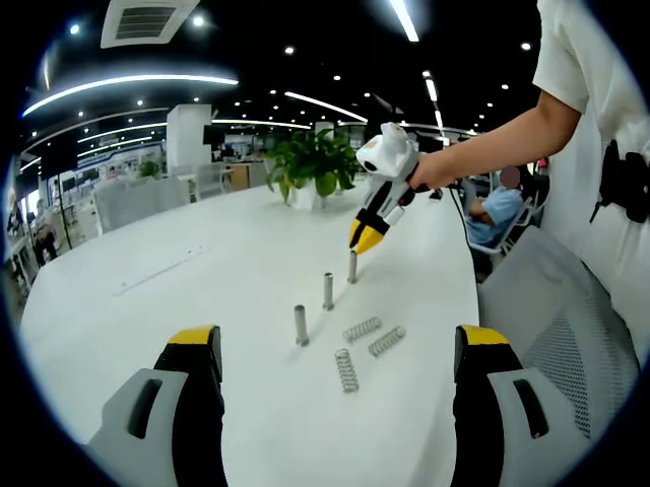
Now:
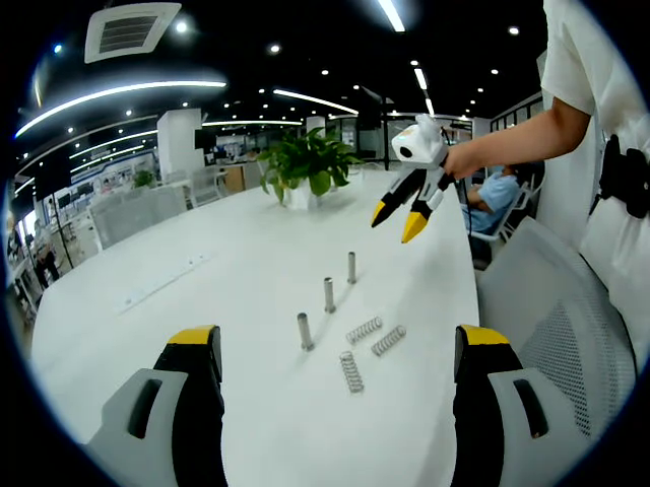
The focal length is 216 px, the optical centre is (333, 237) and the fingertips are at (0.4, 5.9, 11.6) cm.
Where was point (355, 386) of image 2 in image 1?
[349, 385]
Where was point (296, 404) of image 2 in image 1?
[287, 400]
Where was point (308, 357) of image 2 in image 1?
[302, 353]
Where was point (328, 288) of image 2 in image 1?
[328, 284]
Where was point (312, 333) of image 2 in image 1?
[308, 328]
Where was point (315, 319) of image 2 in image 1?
[312, 315]
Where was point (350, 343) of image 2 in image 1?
[347, 341]
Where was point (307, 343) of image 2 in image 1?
[302, 338]
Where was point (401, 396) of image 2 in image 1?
[397, 397]
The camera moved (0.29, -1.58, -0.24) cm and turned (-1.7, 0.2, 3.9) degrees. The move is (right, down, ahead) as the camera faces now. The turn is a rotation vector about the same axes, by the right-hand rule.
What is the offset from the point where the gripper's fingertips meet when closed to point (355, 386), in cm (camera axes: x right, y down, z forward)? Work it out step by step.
Same point in image 1: (349, 385)
Lens distortion: too large to triangulate
Depth ≈ 19.4 cm
Right of the camera ≈ 2.3 cm
Down from the camera ≈ 16.4 cm
Offset = (right, down, depth) − fingertips = (2.3, 16.4, 19.4) − (0.4, 5.9, 11.6) = (1.9, 10.5, 7.8) cm
Would closing now pinch that exact spot? no
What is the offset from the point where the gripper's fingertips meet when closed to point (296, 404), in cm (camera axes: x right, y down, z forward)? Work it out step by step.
Same point in image 1: (287, 400)
Lens distortion: too large to triangulate
Depth ≈ 17.4 cm
Right of the camera ≈ -4.0 cm
Down from the camera ≈ 17.6 cm
Offset = (right, down, depth) − fingertips = (-4.0, 17.6, 17.4) − (0.4, 5.9, 11.6) = (-4.4, 11.7, 5.8) cm
Would closing now pinch that exact spot? no
